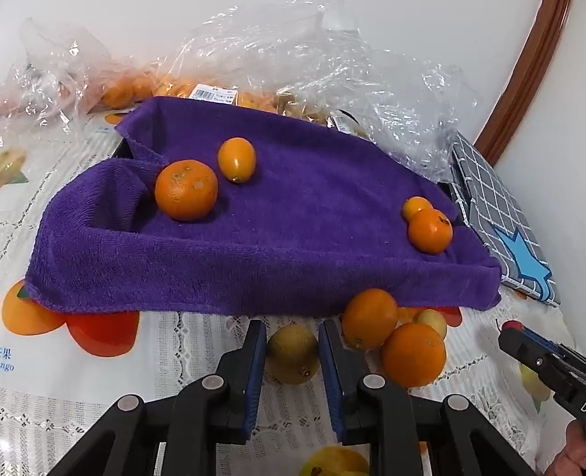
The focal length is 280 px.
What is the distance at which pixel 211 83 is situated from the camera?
1.040 ft

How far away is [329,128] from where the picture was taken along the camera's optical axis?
1.126ft

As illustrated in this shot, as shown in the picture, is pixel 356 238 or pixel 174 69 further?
pixel 174 69

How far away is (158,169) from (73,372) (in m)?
0.13

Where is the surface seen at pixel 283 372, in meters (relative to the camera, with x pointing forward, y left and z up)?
(0.115, 0.004, -0.060)

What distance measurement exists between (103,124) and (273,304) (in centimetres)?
27.1

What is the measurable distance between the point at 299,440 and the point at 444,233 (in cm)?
20.1

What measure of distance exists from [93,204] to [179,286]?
0.203ft

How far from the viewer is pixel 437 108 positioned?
32.4 cm

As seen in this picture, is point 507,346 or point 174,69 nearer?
point 507,346

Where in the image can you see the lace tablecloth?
(68, 397)

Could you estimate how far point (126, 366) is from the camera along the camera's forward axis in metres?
0.10

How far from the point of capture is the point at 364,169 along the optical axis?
330 mm

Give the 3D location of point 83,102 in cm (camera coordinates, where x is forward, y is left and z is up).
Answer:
(20.8, 22.0, 14.9)

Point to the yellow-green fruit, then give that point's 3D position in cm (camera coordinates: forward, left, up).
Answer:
(293, 354), at (11.2, 0.0, -4.9)

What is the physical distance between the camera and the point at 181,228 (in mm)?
166

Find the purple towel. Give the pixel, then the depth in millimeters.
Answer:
(296, 233), 202 millimeters

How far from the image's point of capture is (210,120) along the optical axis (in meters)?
0.26

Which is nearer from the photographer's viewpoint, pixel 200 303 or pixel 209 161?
pixel 200 303

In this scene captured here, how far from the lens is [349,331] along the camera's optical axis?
0.466 ft
